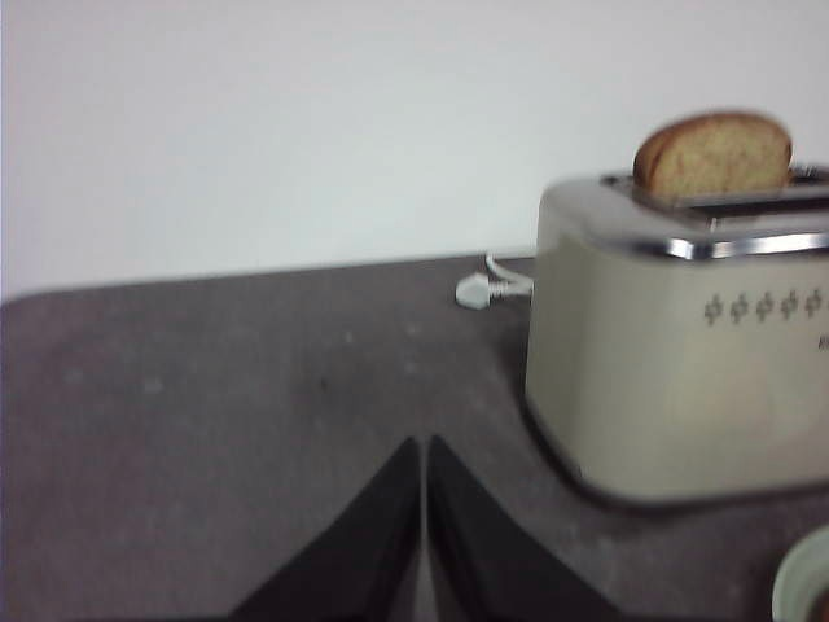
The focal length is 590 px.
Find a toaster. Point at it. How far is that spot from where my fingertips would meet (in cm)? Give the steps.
Where the fingertips would meet: at (429, 452), depth ~ 12.3 cm
Toaster: at (674, 390), depth ~ 31.3 cm
Forward = object depth - fingertip depth = 31.3 - 12.3 = 19.0 cm
Right of the fingertips ~ 13.1 cm
Down from the fingertips ~ 1.2 cm
Straight-line distance = sqrt(forward**2 + right**2 + down**2) = sqrt(19.0**2 + 13.1**2 + 1.2**2) = 23.1 cm
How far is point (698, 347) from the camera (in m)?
0.300
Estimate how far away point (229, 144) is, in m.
0.681
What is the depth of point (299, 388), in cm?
50.5
